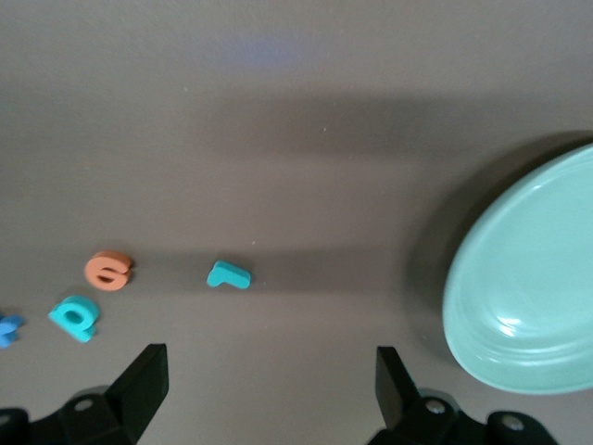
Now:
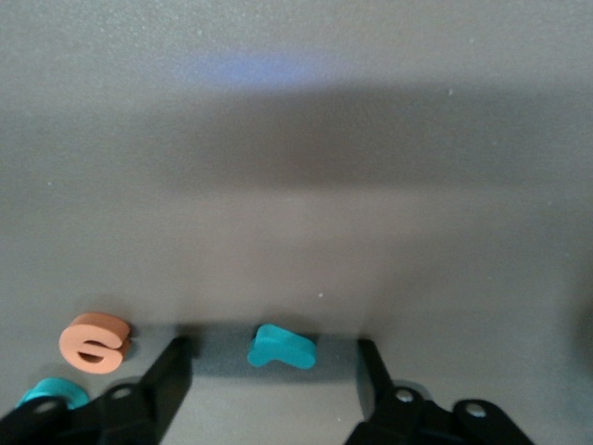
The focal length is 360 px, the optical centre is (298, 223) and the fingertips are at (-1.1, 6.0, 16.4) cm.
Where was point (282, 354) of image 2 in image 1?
[229, 279]
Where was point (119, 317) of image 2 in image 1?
[126, 254]
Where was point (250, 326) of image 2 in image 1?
[210, 261]
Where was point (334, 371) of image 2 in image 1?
[262, 291]
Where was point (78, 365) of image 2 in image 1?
[96, 284]
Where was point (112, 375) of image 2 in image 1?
[118, 292]
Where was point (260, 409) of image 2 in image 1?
[214, 316]
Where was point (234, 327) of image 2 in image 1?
[200, 261]
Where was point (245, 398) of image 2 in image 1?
[204, 309]
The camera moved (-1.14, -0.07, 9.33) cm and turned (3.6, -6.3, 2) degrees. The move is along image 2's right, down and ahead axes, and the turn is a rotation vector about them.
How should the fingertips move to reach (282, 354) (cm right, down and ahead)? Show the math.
Match in image 1: (229, 279)
Lens distortion: small
Corrected for the turn = (229, 279) rotated by (-3.6, 6.3, -2) degrees = (271, 303)
Disparity in y = 303 - 354 = -51 px
Pixels from centre = 303 - 223 = 80 px
Depth = (focal length * move down - pixels from centre * move ahead) / disparity = (360 * (-0.07) - 80 * 9.33) / (-51) = (-25.2 - 746.4) / (-51) = -771.6 / (-51) = 15.1 cm
Right of the camera = (x - centre x) * depth / focal length = (282 - 298) * 15.1 / 360 = -0.7 cm
Down from the camera = (y - centre y) * depth / focal length = (354 - 223) * 15.1 / 360 = 5.5 cm
From the fingertips = (right, down, depth) - fingertips = (-0.7, 5.5, 15.1) - (-1.1, 6.0, 16.4) = (0.4, -0.5, -1.3) cm
Is that point where the fingertips would close? yes
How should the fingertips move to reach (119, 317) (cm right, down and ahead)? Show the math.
Match in image 1: (126, 254)
Lens distortion: small
Corrected for the turn = (126, 254) rotated by (-3.6, 6.3, -2) degrees = (173, 280)
Disparity in x = 173 - 119 = 54 px
Pixels from centre = 173 - 298 = -125 px
Depth = (focal length * move right - pixels from centre * move ahead) / disparity = (360 * (-1.14) - (-125) * 9.33) / 54 = (-410.4 - (-1166.25)) / 54 = 755.85 / 54 = 14.0 cm
Right of the camera = (x - centre x) * depth / focal length = (119 - 298) * 14.0 / 360 = -7.0 cm
Down from the camera = (y - centre y) * depth / focal length = (317 - 223) * 14.0 / 360 = 3.7 cm
From the fingertips = (right, down, depth) - fingertips = (-7.0, 3.7, 14.0) - (-1.1, 6.0, 16.4) = (-5.9, -2.3, -2.4) cm
Is that point where the fingertips would close? no
